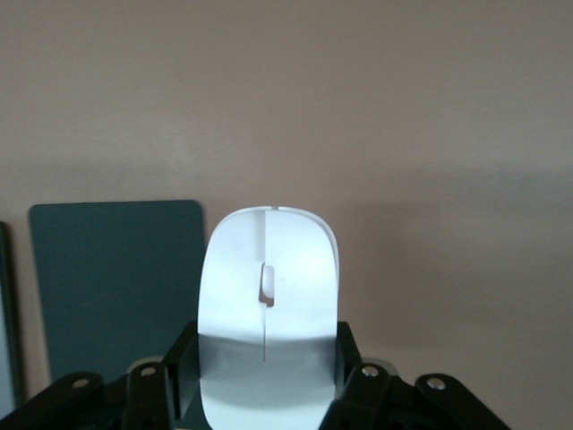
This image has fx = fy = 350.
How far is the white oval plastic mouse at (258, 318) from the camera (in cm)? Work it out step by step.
True size ≈ 5.4 cm
Edge pixels: (198, 318), (337, 318)
Size in the image = 337 − 198 = 139 px
Distance from the camera = focal length × true size / size in the image = 350 × 5.4 / 139 = 13.6 cm
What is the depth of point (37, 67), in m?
0.285
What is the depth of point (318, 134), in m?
0.266
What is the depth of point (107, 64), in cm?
27.7
